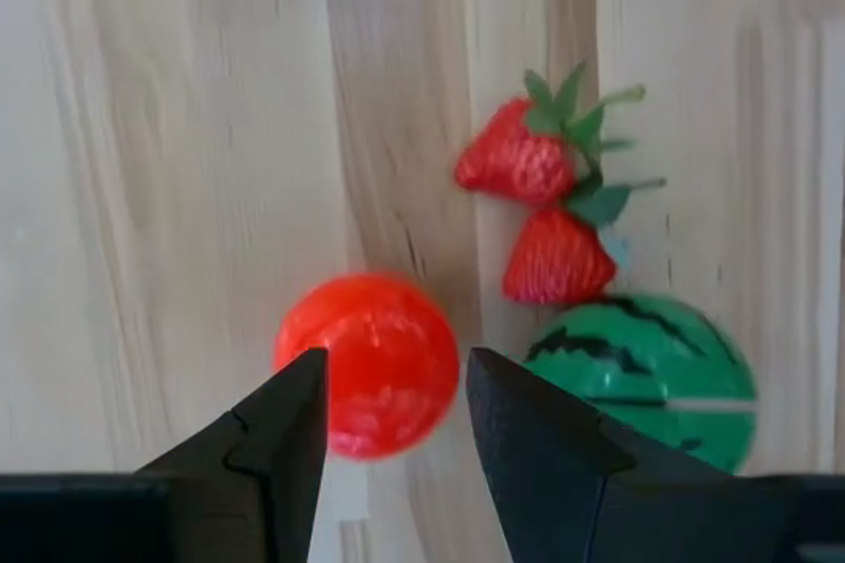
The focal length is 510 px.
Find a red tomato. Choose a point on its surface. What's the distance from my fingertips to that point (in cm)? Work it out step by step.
Where the fingertips would meet: at (409, 375), depth ≈ 11.0 cm
Red tomato: at (366, 318), depth ≈ 13.9 cm
Ahead = object depth - fingertip depth = 13.9 - 11.0 = 2.9 cm
Right of the fingertips ≈ -0.9 cm
Down from the fingertips ≈ -1.0 cm
Distance = sqrt(ahead^2 + right^2 + down^2) = sqrt(2.9^2 + (-0.9)^2 + (-1.0)^2) = 3.2 cm
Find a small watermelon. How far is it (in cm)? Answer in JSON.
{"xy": [631, 351], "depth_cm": 13.4}
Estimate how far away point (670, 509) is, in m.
0.05
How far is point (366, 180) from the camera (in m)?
0.17
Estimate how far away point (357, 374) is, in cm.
13.8
